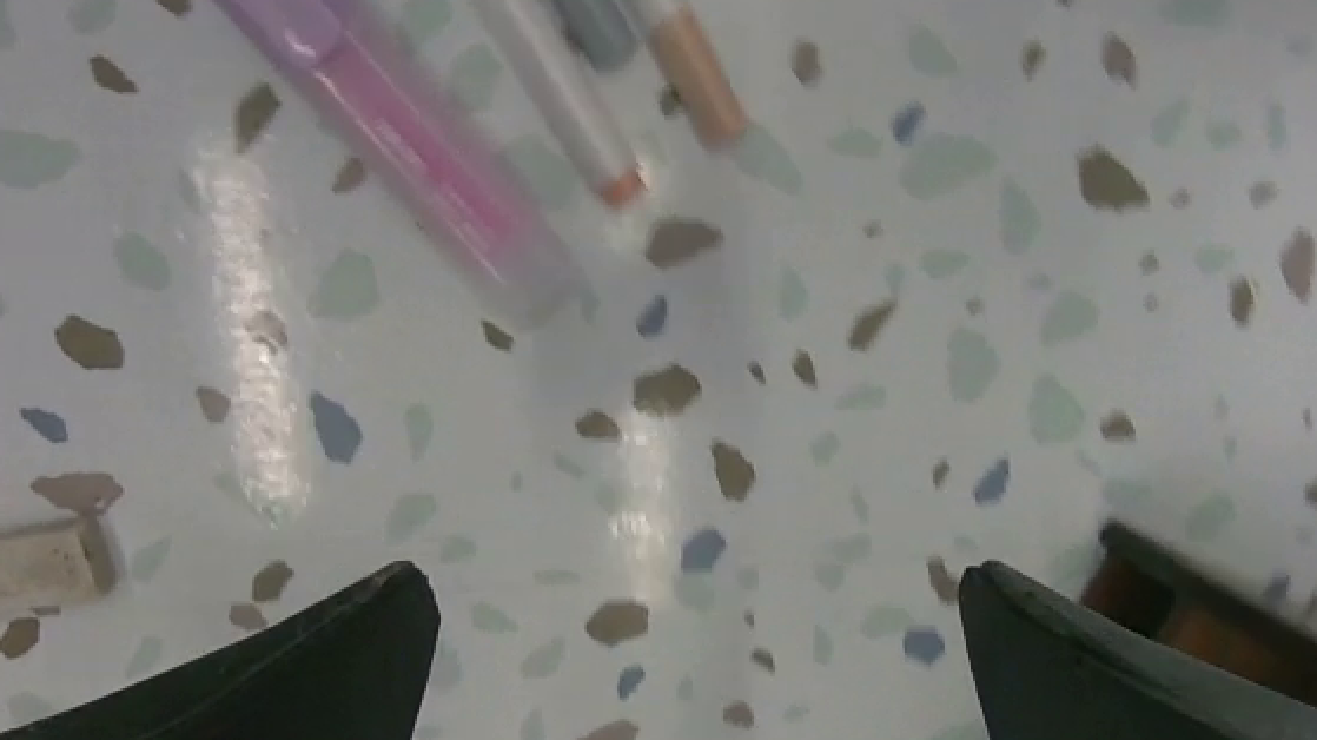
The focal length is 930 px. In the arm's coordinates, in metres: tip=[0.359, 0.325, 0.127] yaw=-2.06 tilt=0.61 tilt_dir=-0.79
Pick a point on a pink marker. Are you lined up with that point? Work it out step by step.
Pink marker: at (298, 12)
Going straight down, the gripper lands at: (613, 414)
Error right in the picture ~ -0.071 m
Error up in the picture ~ 0.101 m
Picture right, in the arm's axes = (cos(yaw), sin(yaw)) = (cos(-2.06), sin(-2.06)) = (-0.470, -0.883)
Picture up, in the arm's axes = (-sin(yaw), cos(yaw)) = (0.883, -0.470)
Move = error right * picture right + error up * picture up = -0.071 * (-0.470, -0.883) + 0.101 * (0.883, -0.470) = (0.123, 0.015) m
New position = tip + move = (0.359, 0.325) + (0.123, 0.015) = (0.482, 0.340) m
Distance to move = sqrt(0.123**2 + 0.015**2) = 0.124 m
Lined up (within 0.02 m)? 0.124 >= 0.02, so no
